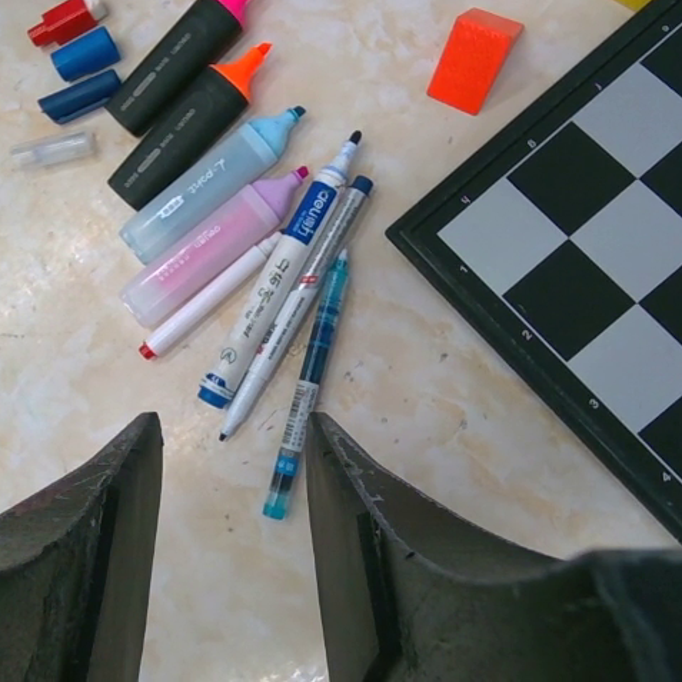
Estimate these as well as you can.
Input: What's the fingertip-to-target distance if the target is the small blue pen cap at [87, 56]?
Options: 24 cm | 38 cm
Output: 24 cm
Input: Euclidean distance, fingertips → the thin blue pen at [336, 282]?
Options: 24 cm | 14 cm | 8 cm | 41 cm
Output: 14 cm
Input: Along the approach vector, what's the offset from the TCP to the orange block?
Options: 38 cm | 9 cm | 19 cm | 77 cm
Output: 19 cm
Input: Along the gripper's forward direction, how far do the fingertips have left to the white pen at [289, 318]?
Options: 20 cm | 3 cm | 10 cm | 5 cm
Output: 10 cm
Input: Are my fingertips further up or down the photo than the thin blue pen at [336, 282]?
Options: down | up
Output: down
